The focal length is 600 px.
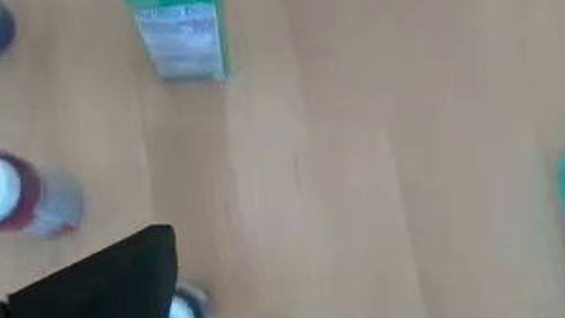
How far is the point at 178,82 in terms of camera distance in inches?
14.19

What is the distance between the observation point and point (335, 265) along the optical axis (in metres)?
0.346

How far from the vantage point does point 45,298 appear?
7.8cm

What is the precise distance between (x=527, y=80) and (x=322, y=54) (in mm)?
132

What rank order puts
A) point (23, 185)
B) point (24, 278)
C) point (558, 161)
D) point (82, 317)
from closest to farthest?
1. point (82, 317)
2. point (23, 185)
3. point (24, 278)
4. point (558, 161)

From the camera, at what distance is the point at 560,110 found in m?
0.368

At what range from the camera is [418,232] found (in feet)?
1.152

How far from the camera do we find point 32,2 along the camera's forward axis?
1.198ft

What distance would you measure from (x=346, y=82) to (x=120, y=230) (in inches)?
6.16

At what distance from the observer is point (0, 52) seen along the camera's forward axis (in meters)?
0.358

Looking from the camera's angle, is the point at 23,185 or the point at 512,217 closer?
the point at 23,185

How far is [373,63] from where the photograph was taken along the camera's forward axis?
36.8 centimetres

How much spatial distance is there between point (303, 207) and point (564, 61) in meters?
0.194

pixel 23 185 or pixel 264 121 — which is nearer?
pixel 23 185

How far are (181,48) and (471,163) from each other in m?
0.184

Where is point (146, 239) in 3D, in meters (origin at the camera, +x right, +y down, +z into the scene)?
(-0.022, 0.013, 0.100)

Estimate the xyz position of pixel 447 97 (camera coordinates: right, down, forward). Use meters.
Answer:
(0.103, -0.039, 0.366)

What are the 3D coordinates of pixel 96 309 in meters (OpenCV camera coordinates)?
(-0.024, 0.019, 0.080)

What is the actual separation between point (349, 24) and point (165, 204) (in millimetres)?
155

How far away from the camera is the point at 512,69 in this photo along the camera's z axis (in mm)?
371

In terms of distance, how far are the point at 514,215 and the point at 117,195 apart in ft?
0.768

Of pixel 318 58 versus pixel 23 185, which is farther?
pixel 318 58

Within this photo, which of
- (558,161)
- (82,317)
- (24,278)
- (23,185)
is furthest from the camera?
(558,161)
